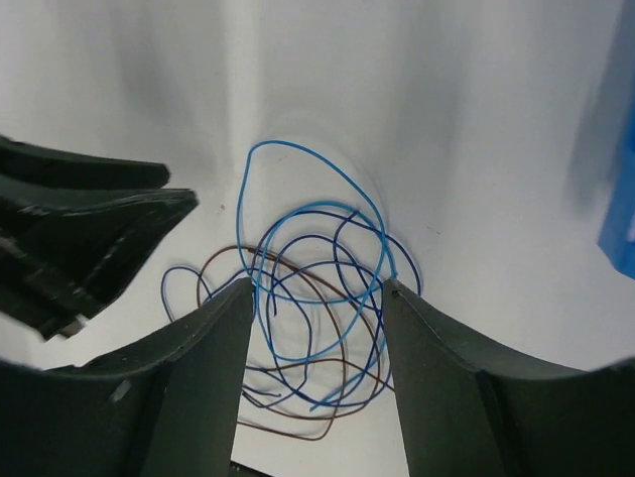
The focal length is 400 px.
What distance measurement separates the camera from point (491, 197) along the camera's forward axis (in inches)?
8.20

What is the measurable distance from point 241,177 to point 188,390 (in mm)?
201

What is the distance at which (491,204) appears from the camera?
0.687 ft

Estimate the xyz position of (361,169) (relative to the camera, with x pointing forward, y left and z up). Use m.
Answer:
(0.230, -0.026, 0.040)

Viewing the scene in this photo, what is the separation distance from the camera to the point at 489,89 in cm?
19.3

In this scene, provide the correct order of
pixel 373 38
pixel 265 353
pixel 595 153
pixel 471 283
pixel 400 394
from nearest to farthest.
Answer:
1. pixel 400 394
2. pixel 595 153
3. pixel 373 38
4. pixel 471 283
5. pixel 265 353

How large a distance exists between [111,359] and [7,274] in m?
0.13

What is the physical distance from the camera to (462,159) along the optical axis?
0.21m

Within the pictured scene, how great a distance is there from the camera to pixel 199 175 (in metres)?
0.28

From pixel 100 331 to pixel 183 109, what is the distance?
0.792ft

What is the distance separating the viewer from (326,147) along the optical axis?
0.23m

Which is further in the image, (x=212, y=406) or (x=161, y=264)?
(x=161, y=264)

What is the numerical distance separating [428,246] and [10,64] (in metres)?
0.34

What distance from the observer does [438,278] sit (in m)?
0.23

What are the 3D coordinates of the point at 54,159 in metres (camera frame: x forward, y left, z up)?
(0.200, 0.134, 0.040)

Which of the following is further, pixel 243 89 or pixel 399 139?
pixel 243 89

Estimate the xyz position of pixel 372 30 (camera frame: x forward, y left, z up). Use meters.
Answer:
(0.204, -0.029, 0.108)

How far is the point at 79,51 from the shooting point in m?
0.28

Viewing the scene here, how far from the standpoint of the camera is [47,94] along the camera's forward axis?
0.30m

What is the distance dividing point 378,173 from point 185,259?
16.6 centimetres

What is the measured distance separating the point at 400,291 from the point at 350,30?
0.15 meters

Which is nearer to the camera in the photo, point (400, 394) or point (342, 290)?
point (400, 394)

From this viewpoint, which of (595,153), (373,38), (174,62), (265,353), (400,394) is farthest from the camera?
(265,353)
